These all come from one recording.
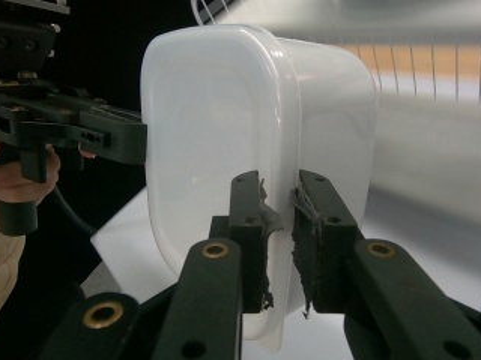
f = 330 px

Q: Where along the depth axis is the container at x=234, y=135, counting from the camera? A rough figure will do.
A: Along the camera's viewing axis, the container at x=234, y=135 is 141 mm out.
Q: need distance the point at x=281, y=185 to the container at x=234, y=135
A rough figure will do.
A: Between the point at x=281, y=185 and the container at x=234, y=135, the distance is 41 mm.
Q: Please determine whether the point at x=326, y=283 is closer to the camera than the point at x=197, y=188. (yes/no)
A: Yes.
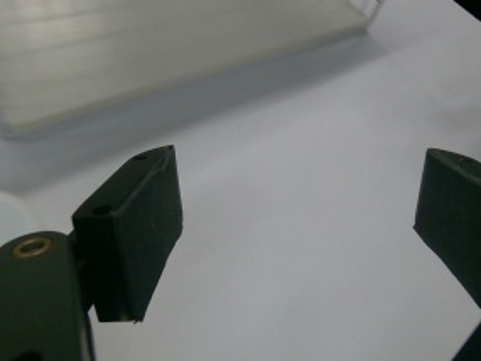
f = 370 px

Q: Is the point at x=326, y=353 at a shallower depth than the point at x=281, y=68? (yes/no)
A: Yes.
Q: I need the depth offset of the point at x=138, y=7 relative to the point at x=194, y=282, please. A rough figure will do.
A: The offset in depth of the point at x=138, y=7 relative to the point at x=194, y=282 is 124 mm.
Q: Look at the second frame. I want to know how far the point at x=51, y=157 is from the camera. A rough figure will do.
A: The z-distance from the camera to the point at x=51, y=157 is 264 mm.
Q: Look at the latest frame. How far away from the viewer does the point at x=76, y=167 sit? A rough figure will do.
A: The scene depth at the point at x=76, y=167 is 263 mm.
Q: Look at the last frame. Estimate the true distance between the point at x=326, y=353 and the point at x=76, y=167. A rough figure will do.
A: The vector from the point at x=326, y=353 to the point at x=76, y=167 has a length of 207 mm.
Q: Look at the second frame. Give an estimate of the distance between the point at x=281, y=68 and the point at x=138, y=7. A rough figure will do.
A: The Euclidean distance from the point at x=281, y=68 to the point at x=138, y=7 measures 147 mm.
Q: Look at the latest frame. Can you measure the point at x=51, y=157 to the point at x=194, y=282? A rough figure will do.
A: The 3D distance between the point at x=51, y=157 and the point at x=194, y=282 comes to 132 mm.
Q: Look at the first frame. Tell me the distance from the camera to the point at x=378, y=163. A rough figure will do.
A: The photo places the point at x=378, y=163 at a depth of 390 mm.
